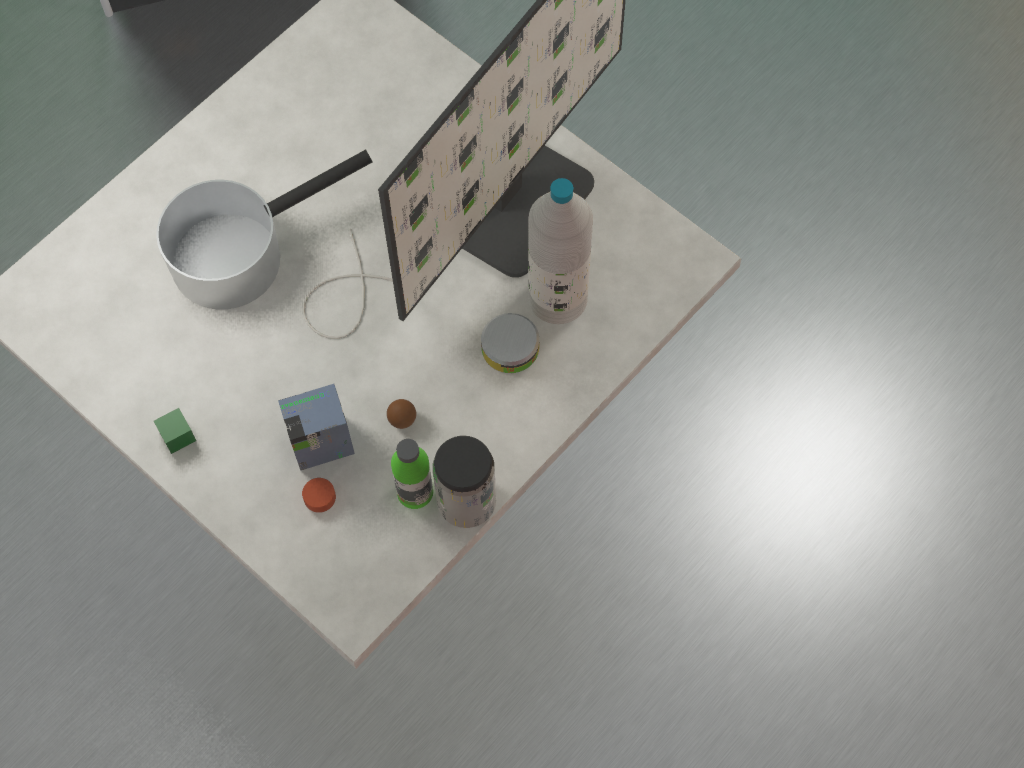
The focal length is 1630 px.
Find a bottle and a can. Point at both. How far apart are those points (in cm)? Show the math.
Bottle: at (559, 254), depth ≈ 221.8 cm
Can: at (510, 343), depth ≈ 235.8 cm
Gap in the image plane ≈ 13.5 cm
Depth gap = 235.8 - 221.8 = 14.0 cm
Straight-line distance = sqrt(gap in the image plane^2 + depth gap^2) = sqrt(13.5^2 + 14.0^2) = 19.4 cm
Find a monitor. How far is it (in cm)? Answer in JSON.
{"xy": [497, 148], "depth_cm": 228.1}
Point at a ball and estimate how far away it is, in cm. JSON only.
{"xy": [401, 413], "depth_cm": 230.6}
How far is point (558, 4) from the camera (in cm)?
218.3
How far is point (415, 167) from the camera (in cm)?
205.7
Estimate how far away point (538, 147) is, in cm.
243.3
